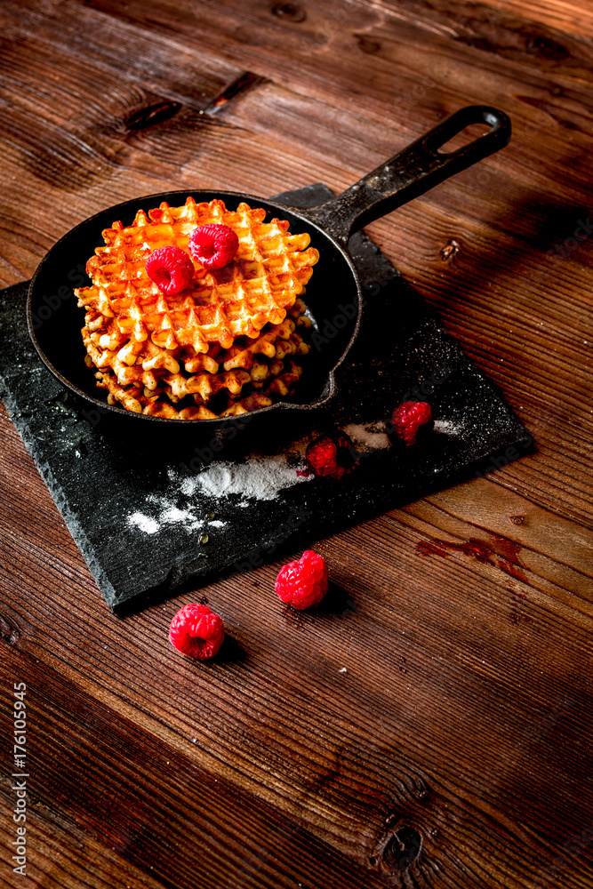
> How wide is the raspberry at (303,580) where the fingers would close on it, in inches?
0.8 in
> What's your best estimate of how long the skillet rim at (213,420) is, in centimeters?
13.7 cm
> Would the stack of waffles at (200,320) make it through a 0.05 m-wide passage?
no
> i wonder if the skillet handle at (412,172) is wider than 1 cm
yes
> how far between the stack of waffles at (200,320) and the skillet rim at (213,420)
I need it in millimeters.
59 mm
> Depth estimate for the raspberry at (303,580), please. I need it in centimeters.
48.0 cm
